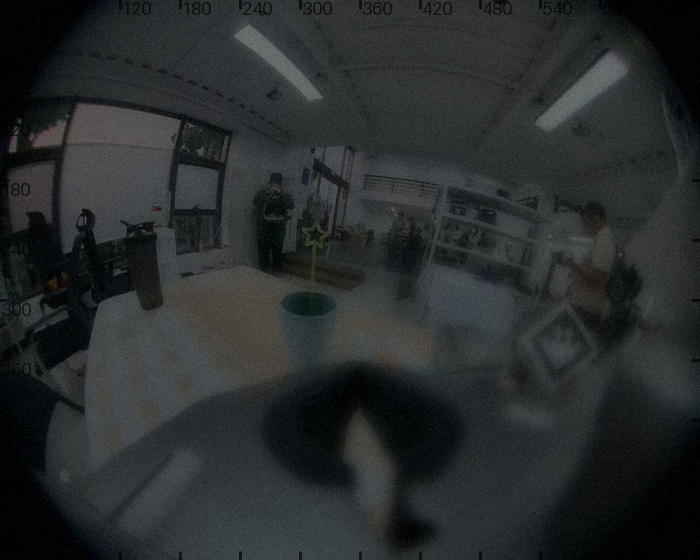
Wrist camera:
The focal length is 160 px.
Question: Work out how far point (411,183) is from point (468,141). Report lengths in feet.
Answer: Approximately 9.8 feet

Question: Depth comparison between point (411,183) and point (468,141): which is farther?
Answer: Point (411,183)

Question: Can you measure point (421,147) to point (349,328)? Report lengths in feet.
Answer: Approximately 10.5 feet

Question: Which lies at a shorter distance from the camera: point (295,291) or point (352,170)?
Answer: Point (295,291)

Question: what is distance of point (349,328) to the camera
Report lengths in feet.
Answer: Approximately 1.3 feet

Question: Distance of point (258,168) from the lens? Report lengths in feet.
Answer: Approximately 7.1 feet

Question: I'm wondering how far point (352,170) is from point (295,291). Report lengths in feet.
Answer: Approximately 19.9 feet

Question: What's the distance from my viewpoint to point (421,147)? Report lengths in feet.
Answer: Approximately 7.3 feet

